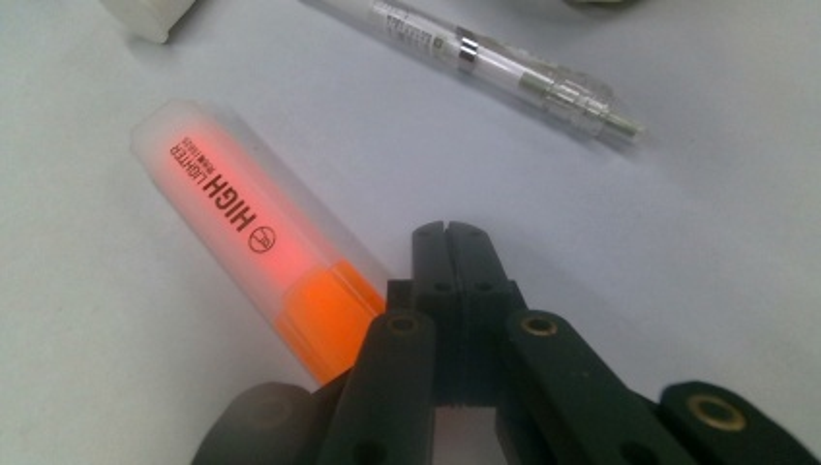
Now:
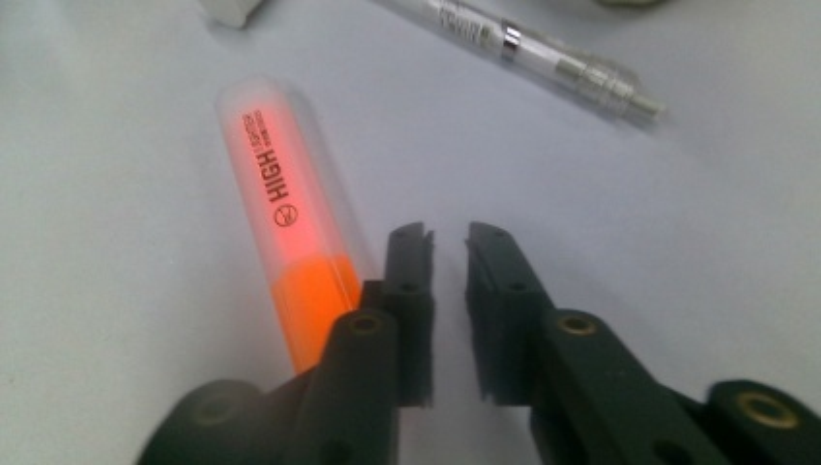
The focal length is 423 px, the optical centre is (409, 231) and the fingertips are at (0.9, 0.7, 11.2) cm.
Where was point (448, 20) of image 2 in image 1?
[396, 29]
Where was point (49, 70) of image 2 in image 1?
out of view
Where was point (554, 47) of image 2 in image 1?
[517, 59]
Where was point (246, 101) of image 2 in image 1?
[172, 133]
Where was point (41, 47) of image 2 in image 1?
out of view
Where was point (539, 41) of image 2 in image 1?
[499, 52]
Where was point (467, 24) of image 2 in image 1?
[418, 33]
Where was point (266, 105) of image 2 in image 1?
[198, 133]
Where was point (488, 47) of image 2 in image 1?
[443, 59]
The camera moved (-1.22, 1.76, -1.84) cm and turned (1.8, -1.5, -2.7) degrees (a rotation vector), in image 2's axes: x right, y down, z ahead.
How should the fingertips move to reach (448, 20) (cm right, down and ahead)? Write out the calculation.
Same point in image 1: (396, 29)
Lens distortion: small
Corrected for the turn = (396, 29) rotated by (-1.8, 1.5, 2.7) degrees = (416, 45)
Disparity in x = 416 - 448 = -32 px
Pixels from centre = 416 - 409 = 7 px
Depth = (focal length × move right - pixels from centre × move ahead) / disparity = (423 × (-1.22) - 7 × (-1.84)) / (-32) = (-516.06 - (-12.88)) / (-32) = -503.18 / (-32) = 15.7 cm
Right of the camera = (x - centre x) × depth / focal length = (448 - 409) × 15.7 / 423 = 1.4 cm
Down from the camera = (y - centre y) × depth / focal length = (20 - 231) × 15.7 / 423 = -7.8 cm
From the fingertips = (right, down, depth) - fingertips = (1.4, -7.8, 15.7) - (0.9, 0.7, 11.2) = (0.5, -8.5, 4.5) cm
Between the fingers? no
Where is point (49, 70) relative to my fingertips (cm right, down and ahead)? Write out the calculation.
Same point in image 1: out of view, so can't triangulate
Estimated depth ≈ 18.7 cm
Right of the camera ≈ -16.1 cm
Down from the camera ≈ -7.2 cm
From the fingertips = (right, down, depth) - fingertips = (-16.1, -7.2, 18.7) - (0.9, 0.7, 11.2) = (-17.0, -7.9, 7.5) cm
Between the fingers? no
